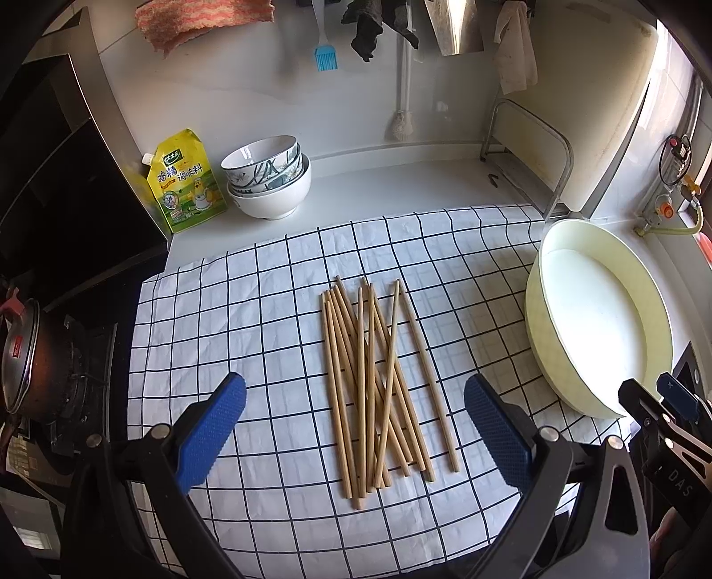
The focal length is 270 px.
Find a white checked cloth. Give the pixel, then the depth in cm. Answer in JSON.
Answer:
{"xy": [249, 321], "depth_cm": 32.5}

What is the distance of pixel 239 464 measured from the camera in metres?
0.235

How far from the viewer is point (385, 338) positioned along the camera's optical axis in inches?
11.90

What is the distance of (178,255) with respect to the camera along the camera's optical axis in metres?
0.404

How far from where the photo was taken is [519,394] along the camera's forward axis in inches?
10.13

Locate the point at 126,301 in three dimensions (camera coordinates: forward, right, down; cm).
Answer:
(35.7, -40.5, 0.4)

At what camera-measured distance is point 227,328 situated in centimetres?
32.2

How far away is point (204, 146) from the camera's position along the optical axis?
35.9cm

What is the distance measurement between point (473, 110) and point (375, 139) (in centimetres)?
21.1

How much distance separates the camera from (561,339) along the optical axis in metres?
0.204

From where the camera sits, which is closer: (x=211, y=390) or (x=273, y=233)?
(x=211, y=390)

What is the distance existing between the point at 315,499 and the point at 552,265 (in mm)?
419

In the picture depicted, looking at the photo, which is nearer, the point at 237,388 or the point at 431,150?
the point at 237,388

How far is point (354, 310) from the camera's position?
0.326m

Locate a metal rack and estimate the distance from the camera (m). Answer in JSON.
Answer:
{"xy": [530, 152], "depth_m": 0.358}

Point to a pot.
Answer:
[27, 356]

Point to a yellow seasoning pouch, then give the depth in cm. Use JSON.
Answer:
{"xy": [185, 183], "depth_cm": 38.3}

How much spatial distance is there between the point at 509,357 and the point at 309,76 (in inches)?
19.25

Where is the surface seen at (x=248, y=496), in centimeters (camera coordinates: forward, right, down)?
(21.5, -11.3, 20.9)

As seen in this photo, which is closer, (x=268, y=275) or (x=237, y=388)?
(x=237, y=388)

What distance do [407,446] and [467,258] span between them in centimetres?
25.9
